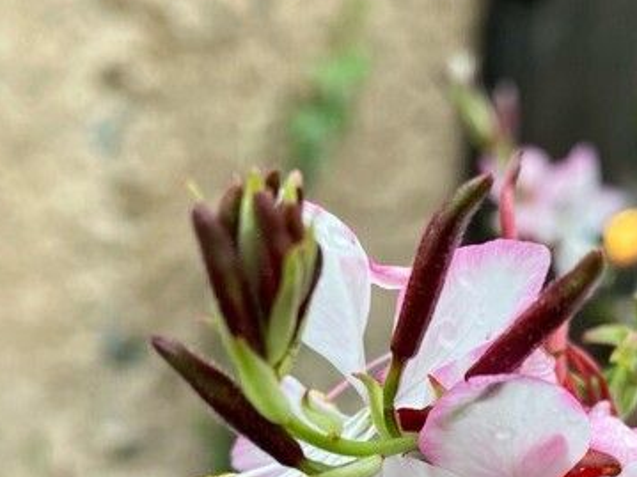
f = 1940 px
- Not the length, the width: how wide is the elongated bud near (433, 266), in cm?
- 0.3 centimetres
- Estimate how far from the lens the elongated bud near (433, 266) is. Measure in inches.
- 6.4 inches
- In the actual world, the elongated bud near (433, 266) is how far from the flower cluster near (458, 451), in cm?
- 1.6 centimetres
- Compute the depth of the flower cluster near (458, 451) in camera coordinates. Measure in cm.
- 16.5 centimetres
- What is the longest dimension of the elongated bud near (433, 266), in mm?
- 17 millimetres
